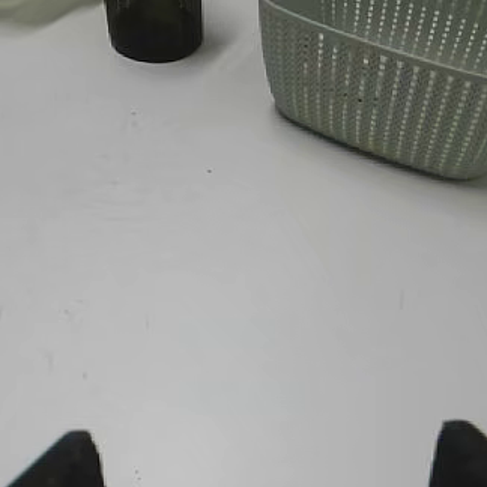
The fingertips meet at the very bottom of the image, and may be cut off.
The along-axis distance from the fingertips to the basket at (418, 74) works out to 37.9 cm.
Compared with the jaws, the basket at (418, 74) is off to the right.
